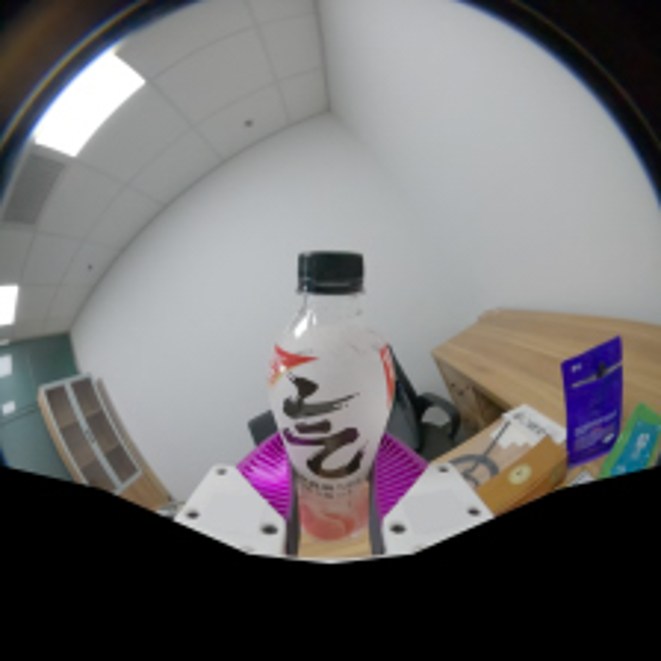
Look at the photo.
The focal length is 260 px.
<question>Depth of the spot at x=163, y=311 from the viewer? I need it in m.</question>
<answer>1.65 m</answer>
<question>How far away from the viewer does the spot at x=119, y=264 sit? I need it in m.</question>
<answer>1.64 m</answer>
<question>the depth at the spot at x=154, y=388? I need it in m.</question>
<answer>1.70 m</answer>
<question>Tell me the distance from the viewpoint to the spot at x=213, y=364. I need it in m.</question>
<answer>1.66 m</answer>
<question>Estimate, in the real 3D scene, the distance from the spot at x=219, y=511 to the spot at x=213, y=364. I need it in m.</question>
<answer>1.78 m</answer>
